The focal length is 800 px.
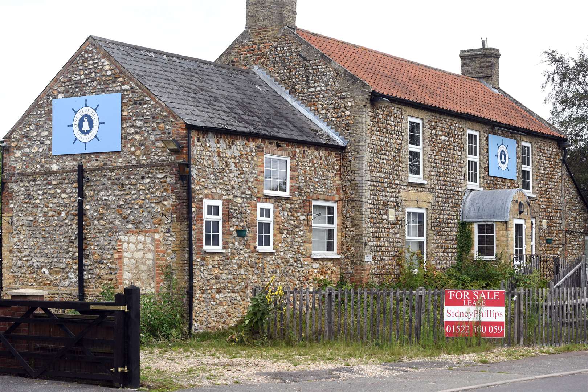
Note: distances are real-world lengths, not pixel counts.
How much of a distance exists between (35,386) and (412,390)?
218 inches

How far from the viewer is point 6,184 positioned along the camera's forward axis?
22094 millimetres

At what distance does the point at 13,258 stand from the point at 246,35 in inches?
402

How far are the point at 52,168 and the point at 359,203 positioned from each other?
8438mm

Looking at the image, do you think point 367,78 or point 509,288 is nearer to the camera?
point 509,288

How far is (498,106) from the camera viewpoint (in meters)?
30.3

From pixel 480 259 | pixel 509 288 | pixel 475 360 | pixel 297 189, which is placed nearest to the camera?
pixel 475 360

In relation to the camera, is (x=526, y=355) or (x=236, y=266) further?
(x=236, y=266)

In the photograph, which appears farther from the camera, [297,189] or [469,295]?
[297,189]

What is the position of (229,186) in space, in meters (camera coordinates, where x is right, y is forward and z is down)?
(-1.59, 19.66, -0.24)

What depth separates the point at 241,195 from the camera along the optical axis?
20.0 metres

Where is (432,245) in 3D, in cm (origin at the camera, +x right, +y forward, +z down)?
(434, 2512, 156)

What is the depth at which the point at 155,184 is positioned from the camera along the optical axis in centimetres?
1917

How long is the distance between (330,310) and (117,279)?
18.5ft

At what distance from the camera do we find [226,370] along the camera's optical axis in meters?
14.0

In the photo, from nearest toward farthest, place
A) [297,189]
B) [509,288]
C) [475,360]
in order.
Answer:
[475,360], [509,288], [297,189]

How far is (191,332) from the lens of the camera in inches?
719

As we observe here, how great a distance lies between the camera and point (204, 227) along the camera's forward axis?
18.9 meters

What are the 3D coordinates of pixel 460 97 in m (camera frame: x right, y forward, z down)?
(5.89, 28.36, -3.47)

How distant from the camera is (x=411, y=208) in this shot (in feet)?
81.0

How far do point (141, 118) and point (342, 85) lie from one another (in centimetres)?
657

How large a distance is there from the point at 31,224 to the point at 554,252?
63.5 feet

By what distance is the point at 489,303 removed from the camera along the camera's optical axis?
54.2ft
